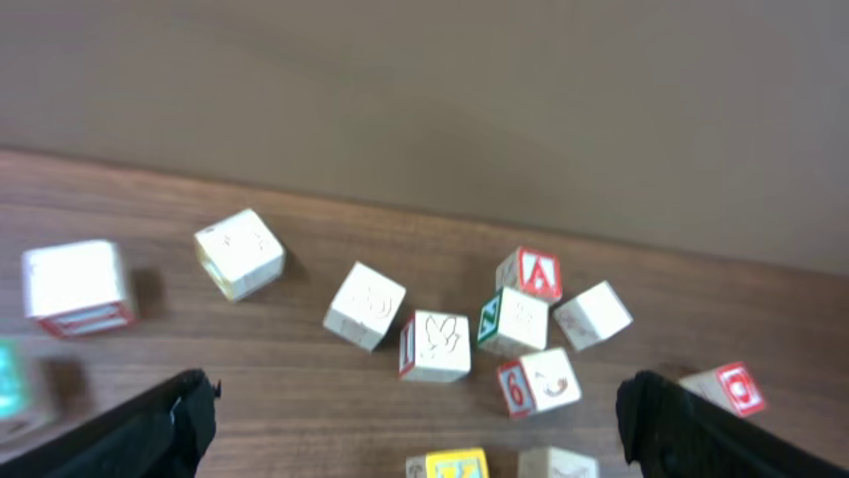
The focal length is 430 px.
Question: If we want the gripper closer to the baseball cube seen at (77, 294), do we nudge it right or left?
a. right
b. left
Answer: b.

Question: Does the pale cube seen at (369, 296) lie more than 20 cm away from the gripper's fingertips in a direct line?
a. Yes
b. No
Answer: b.

